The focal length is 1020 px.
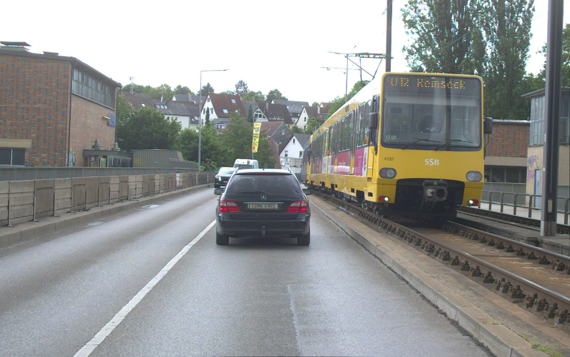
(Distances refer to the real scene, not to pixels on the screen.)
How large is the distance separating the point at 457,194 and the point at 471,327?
16.5 metres

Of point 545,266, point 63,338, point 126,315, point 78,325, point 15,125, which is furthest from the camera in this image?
point 15,125

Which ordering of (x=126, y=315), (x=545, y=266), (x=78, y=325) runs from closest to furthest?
1. (x=78, y=325)
2. (x=126, y=315)
3. (x=545, y=266)

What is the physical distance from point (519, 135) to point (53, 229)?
181 feet

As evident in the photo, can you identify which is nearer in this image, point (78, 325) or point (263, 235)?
point (78, 325)

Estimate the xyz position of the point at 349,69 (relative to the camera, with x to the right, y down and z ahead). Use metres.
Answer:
(3.06, -4.79, 46.52)

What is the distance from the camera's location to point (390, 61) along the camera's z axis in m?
38.7

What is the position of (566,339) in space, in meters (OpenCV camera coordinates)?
(2.53, 1.46, 9.07)

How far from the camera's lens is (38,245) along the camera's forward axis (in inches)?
755

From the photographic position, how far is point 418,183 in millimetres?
23539

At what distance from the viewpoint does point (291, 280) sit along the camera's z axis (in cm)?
1381

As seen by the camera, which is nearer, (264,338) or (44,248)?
(264,338)

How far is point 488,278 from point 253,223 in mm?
5588

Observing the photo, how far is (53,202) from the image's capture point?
920 inches

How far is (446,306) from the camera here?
1079 centimetres

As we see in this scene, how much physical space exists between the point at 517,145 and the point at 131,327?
64.7 m

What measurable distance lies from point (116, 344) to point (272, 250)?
1021 cm

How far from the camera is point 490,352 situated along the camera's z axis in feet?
27.4

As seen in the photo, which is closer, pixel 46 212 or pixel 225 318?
pixel 225 318

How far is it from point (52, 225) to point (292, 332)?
1345cm

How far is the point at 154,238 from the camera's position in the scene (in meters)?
21.4

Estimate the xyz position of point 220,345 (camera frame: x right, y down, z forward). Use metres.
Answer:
(-0.56, 1.49, 8.99)

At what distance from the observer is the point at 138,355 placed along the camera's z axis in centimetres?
833
